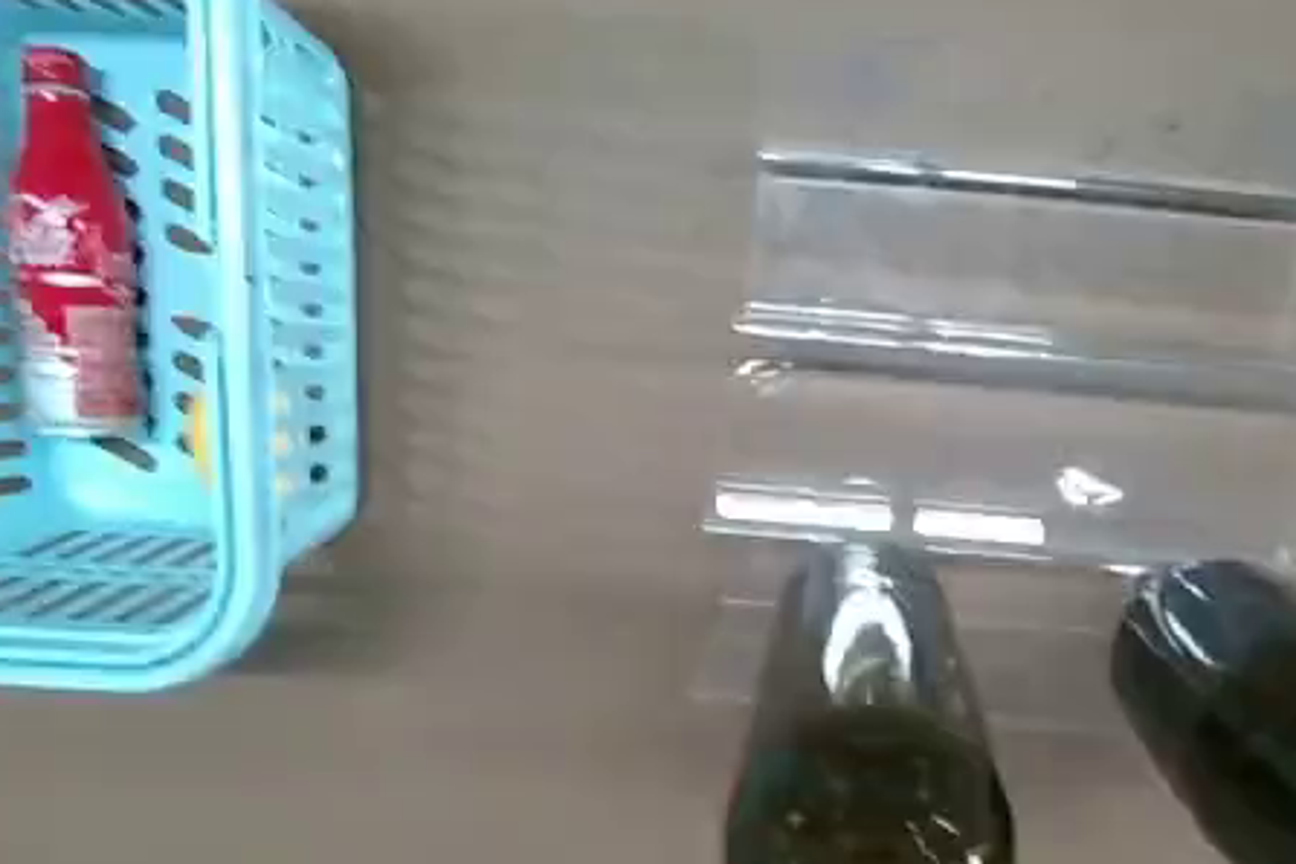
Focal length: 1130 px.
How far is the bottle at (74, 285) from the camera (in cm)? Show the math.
True size ≈ 18.5 cm
Endpoints: (57, 51), (85, 436)
Apparent size = √((85 - 57)² + (436 - 51)²) = 386 px
Distance from the camera = focal length × true size / apparent size = 1130 × 18.5 / 386 = 54.2 cm
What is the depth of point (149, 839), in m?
0.660
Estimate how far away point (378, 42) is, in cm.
56.2
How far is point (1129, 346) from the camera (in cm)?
58.4
